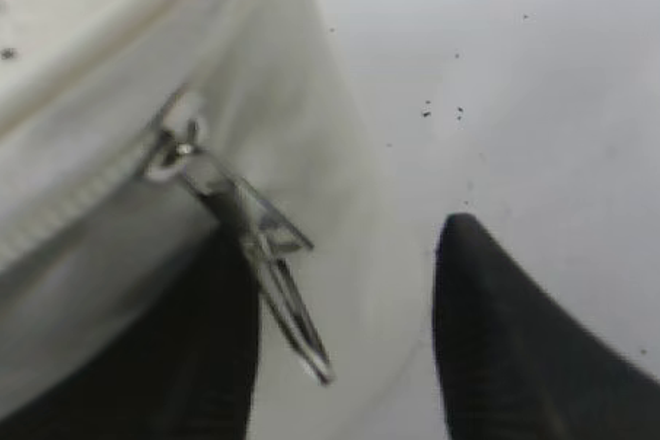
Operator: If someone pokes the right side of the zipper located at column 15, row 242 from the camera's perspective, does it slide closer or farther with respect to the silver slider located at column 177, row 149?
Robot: farther
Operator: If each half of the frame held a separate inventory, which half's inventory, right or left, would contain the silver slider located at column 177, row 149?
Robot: left
